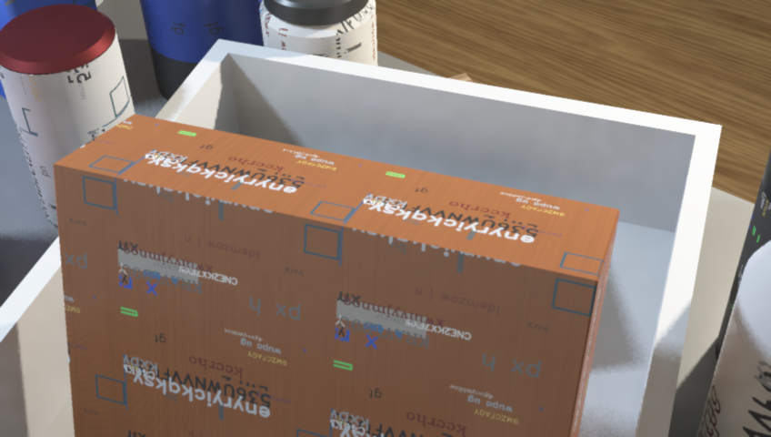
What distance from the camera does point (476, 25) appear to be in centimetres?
225.8

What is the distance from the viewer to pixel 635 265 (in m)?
0.598

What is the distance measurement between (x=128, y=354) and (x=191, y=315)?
3.9 cm

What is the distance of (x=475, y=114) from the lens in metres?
0.607

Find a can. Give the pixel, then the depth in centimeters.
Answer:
(62, 86), 55.8 centimeters

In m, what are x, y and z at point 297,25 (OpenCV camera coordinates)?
(-0.052, -0.115, 0.629)

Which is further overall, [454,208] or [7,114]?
[7,114]

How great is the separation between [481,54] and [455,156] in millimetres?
1580

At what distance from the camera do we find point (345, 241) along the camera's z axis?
380 mm

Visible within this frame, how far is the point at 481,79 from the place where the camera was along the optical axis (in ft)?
6.922

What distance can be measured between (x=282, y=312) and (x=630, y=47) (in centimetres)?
189.8

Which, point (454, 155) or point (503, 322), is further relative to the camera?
point (454, 155)

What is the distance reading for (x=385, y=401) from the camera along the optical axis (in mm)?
404

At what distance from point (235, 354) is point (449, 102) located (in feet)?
0.802

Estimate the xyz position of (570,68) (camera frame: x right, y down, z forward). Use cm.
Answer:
(37.2, -30.1, 213.0)

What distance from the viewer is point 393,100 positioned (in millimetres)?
621

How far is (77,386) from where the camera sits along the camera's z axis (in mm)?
453

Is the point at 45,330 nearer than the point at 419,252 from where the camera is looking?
No
